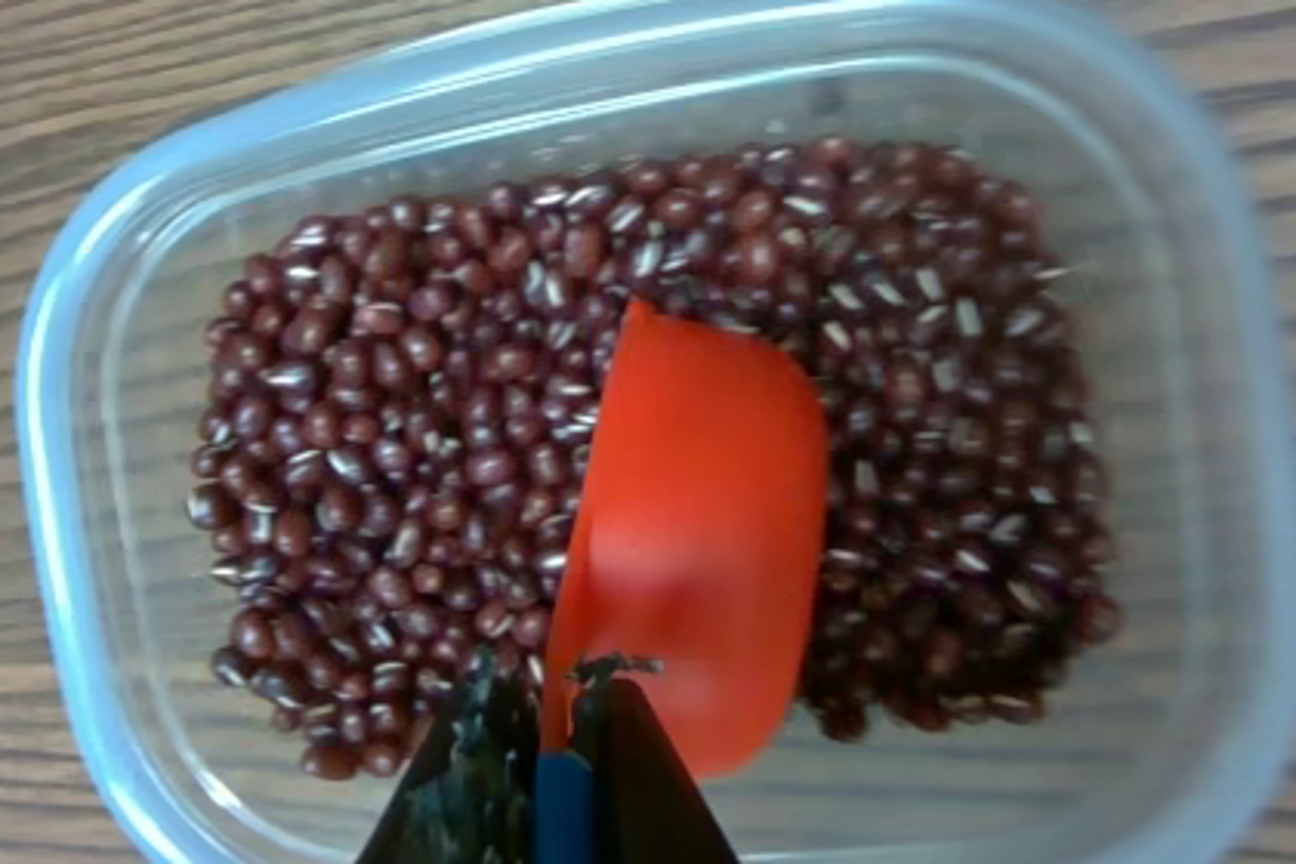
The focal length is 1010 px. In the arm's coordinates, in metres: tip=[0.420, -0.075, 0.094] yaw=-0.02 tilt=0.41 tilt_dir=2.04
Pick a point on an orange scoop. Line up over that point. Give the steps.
Orange scoop: at (692, 563)
Where the gripper would land: (611, 654)
Error right in the picture ≈ 0.009 m
Error up in the picture ≈ 0.009 m
Picture right, in the arm's axes = (cos(yaw), sin(yaw)) = (cos(-0.02), sin(-0.02)) = (1.000, -0.020)
Picture up, in the arm's axes = (-sin(yaw), cos(yaw)) = (0.020, 1.000)
Move = error right × picture right + error up × picture up = 0.009 × (1.000, -0.020) + 0.009 × (0.020, 1.000) = (0.009, 0.009) m
Target = tip + move = (0.420, -0.075) + (0.009, 0.009) = (0.429, -0.066) m
Length of the move = √(0.009² + 0.009²) = 0.013 m
Already lined up (within 0.02 m)? 0.013 < 0.02, so yes
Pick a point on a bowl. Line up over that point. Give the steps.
Bowl: at (967, 72)
Where the gripper would land: (611, 654)
Error right in the picture ≈ 0.040 m
Error up in the picture ≈ 0.068 m
Picture right, in the arm's axes = (cos(yaw), sin(yaw)) = (cos(-0.02), sin(-0.02)) = (1.000, -0.020)
Picture up, in the arm's axes = (-sin(yaw), cos(yaw)) = (0.020, 1.000)
Move = error right × picture right + error up × picture up = 0.040 × (1.000, -0.020) + 0.068 × (0.020, 1.000) = (0.041, 0.067) m
Target = tip + move = (0.420, -0.075) + (0.041, 0.067) = (0.461, -0.008) m
Length of the move = √(0.041² + 0.067²) = 0.079 m
Already lined up (within 0.02 m)? 0.079 ≥ 0.02, so no
